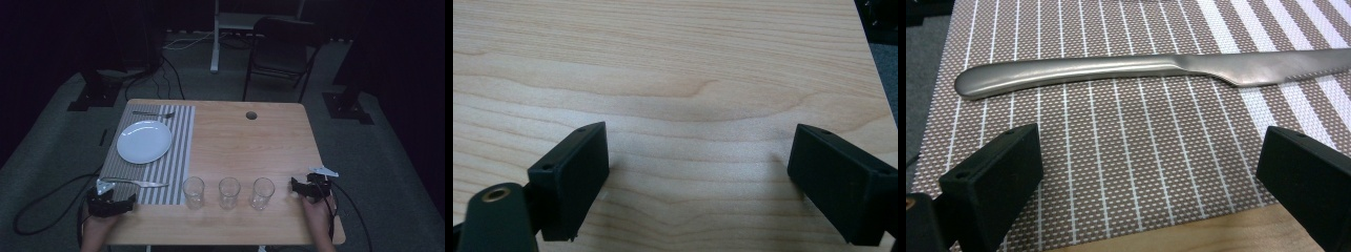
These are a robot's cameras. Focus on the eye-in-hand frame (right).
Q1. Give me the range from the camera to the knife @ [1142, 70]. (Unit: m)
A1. about 0.116 metres

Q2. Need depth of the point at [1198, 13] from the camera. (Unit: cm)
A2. about 14.2 centimetres

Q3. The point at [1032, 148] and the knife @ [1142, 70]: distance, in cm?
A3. about 6.6 centimetres

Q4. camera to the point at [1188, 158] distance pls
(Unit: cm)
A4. about 10.0 centimetres

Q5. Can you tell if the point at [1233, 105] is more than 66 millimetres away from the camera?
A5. yes

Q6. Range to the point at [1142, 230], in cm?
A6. about 8.8 centimetres

